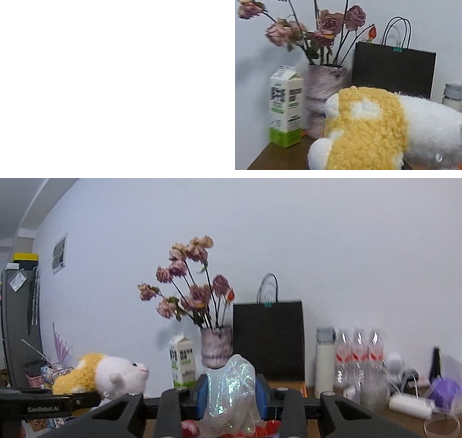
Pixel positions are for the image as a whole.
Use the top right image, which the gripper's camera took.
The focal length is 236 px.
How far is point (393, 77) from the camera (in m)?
0.714
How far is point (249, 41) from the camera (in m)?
0.795
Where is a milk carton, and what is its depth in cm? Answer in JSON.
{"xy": [286, 110], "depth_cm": 62.8}
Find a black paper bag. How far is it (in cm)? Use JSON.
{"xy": [395, 69], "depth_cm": 71.0}
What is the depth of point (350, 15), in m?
0.607
